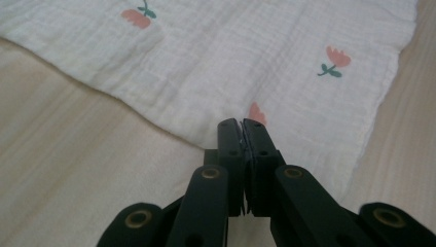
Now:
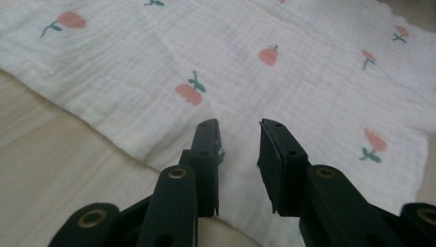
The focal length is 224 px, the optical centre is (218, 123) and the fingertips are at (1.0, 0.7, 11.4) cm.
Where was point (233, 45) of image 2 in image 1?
out of view
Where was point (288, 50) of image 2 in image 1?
out of view
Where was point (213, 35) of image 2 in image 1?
out of view
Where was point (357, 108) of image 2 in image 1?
[320, 26]
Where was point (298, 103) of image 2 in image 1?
[256, 21]
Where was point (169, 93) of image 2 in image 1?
[115, 18]
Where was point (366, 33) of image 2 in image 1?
out of view
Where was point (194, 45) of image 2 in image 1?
out of view
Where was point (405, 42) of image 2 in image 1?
out of view
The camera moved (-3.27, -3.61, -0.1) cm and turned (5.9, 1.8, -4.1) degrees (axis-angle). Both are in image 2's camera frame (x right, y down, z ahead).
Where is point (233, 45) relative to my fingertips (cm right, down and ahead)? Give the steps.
Match in image 1: out of view, so can't triangulate
Depth: about 17.3 cm
Right of the camera = (x - centre x) * depth / focal length = (233 - 218) * 17.3 / 224 = 1.2 cm
Down from the camera = (y - centre y) * depth / focal length = (45 - 123) * 17.3 / 224 = -6.0 cm
From the fingertips = (right, down, depth) - fingertips = (1.2, -6.0, 17.3) - (1.0, 0.7, 11.4) = (0.2, -6.7, 5.9) cm
Between the fingers? no
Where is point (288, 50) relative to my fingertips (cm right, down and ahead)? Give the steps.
Match in image 1: out of view, so can't triangulate
Depth: about 18.3 cm
Right of the camera = (x - centre x) * depth / focal length = (288 - 218) * 18.3 / 224 = 5.7 cm
Down from the camera = (y - centre y) * depth / focal length = (50 - 123) * 18.3 / 224 = -6.0 cm
From the fingertips = (right, down, depth) - fingertips = (5.7, -6.0, 18.3) - (1.0, 0.7, 11.4) = (4.7, -6.7, 6.9) cm
Between the fingers? no
